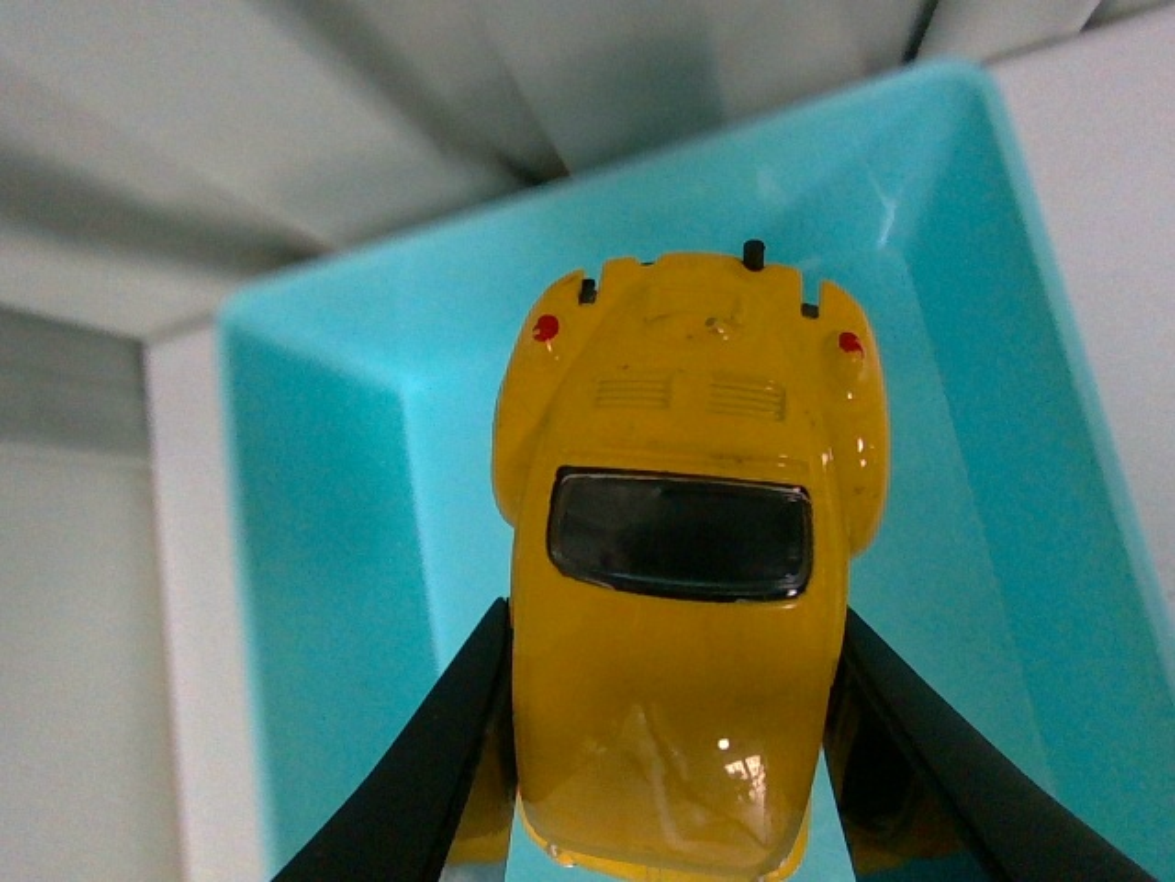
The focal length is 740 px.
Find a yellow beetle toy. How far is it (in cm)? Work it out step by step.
Pixel: (680, 699)
Edge pixels: (511, 562), (849, 562)
Apparent size = 849 − 511 = 338 px
Actual size ≈ 3.5 cm
Depth = focal length × actual size ÷ apparent size = 740 × 3.5 ÷ 338 = 7.7 cm
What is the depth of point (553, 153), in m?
0.26
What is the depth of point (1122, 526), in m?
0.16
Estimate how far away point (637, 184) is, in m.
0.21
